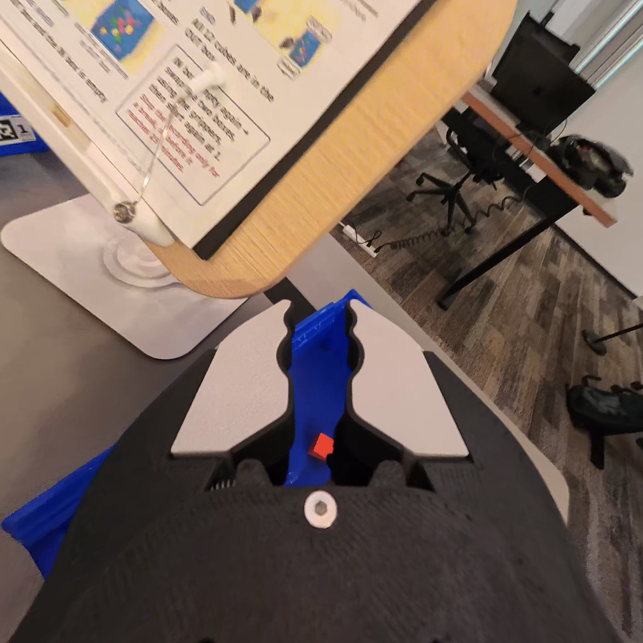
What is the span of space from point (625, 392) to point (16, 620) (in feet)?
10.490

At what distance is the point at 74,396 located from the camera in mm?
236

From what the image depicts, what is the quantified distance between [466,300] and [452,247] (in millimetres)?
530

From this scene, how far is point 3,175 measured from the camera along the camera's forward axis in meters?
0.303

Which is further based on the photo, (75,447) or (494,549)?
(75,447)

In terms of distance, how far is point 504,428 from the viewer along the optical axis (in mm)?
69

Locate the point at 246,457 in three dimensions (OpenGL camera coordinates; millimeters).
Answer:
(-18, -33, -65)

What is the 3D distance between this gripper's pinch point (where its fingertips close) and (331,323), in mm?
179

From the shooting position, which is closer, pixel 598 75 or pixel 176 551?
pixel 176 551

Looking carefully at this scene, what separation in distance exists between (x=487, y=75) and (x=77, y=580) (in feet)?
6.576

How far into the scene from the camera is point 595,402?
1.689m

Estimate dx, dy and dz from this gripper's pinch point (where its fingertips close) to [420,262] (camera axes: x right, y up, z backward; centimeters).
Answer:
(68.4, 40.2, -172.7)

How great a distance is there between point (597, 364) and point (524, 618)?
3.134 m

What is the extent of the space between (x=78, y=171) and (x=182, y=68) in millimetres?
81

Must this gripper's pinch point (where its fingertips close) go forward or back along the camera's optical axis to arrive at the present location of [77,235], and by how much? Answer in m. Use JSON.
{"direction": "forward", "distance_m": 0.155}

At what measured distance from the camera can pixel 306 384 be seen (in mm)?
327

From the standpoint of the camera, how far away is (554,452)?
150.8 centimetres

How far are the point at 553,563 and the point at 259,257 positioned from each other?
5.91 inches

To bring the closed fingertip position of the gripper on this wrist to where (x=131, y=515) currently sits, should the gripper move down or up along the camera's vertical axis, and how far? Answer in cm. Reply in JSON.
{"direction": "down", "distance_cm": 4.5}

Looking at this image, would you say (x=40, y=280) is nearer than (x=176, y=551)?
No

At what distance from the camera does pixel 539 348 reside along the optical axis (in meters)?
1.972

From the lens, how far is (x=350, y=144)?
14.0 cm

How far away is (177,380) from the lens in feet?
0.267

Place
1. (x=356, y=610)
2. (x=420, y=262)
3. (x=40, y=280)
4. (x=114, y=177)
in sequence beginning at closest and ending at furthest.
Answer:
1. (x=356, y=610)
2. (x=114, y=177)
3. (x=40, y=280)
4. (x=420, y=262)

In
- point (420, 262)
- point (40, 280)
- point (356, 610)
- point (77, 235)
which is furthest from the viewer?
point (420, 262)

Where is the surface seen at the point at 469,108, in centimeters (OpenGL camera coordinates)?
(73.3, 105.8, -134.0)

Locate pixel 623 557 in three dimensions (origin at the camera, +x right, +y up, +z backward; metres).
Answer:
(1.512, -1.180, -1.351)
